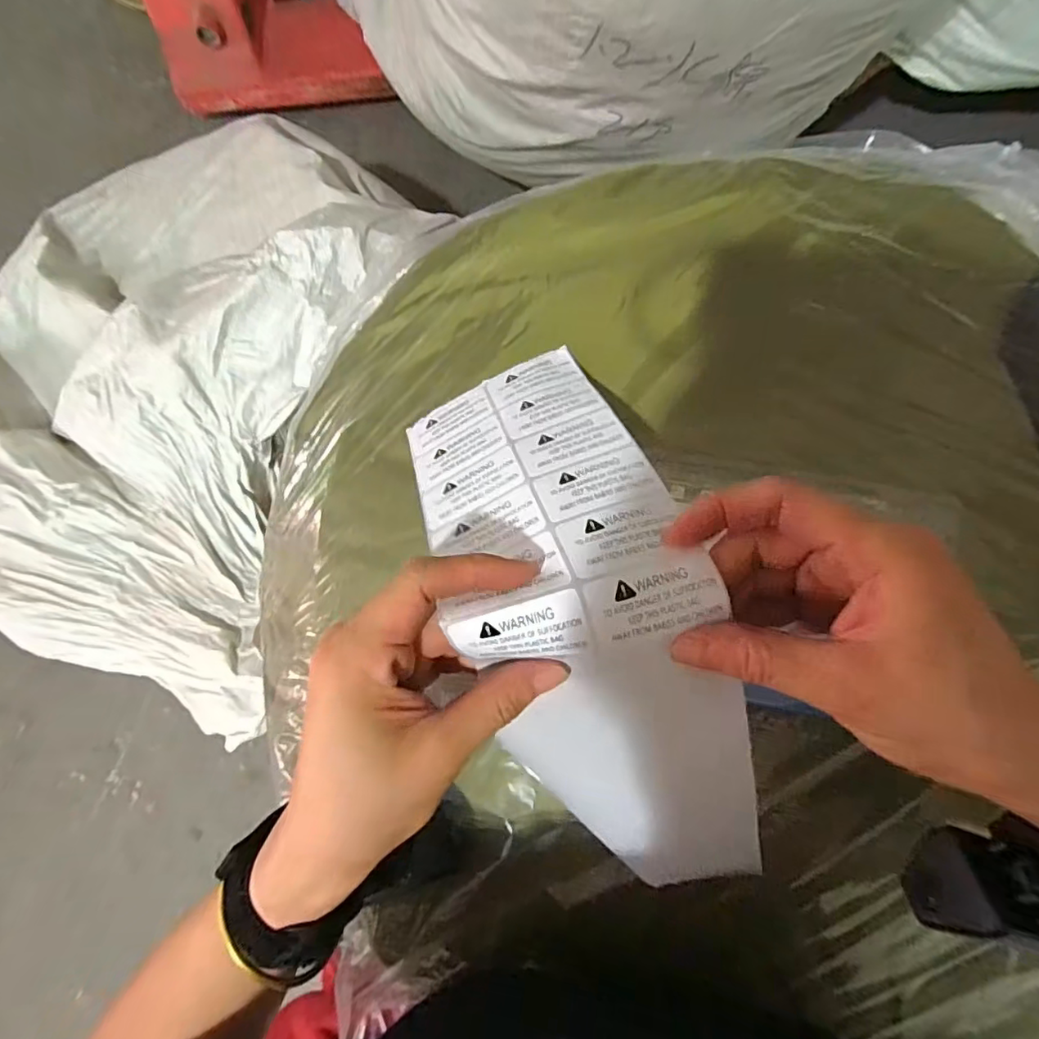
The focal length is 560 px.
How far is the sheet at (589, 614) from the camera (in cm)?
24.4
